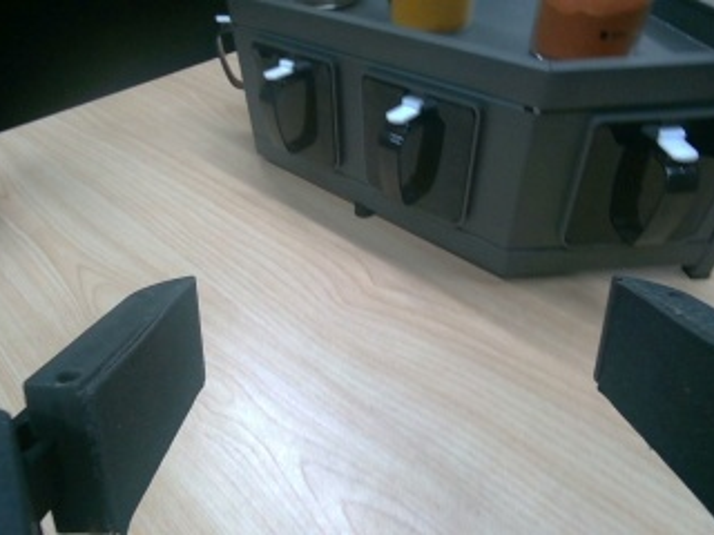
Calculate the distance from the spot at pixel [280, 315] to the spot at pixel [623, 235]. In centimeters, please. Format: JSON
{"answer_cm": 21.8}

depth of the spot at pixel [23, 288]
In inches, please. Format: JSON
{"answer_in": 13.6}

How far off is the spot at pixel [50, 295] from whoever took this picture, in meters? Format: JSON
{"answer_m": 0.337}

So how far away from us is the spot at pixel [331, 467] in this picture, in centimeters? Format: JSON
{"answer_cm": 23.7}

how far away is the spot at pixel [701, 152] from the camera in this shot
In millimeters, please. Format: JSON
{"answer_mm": 270}

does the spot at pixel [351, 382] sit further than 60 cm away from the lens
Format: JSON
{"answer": false}

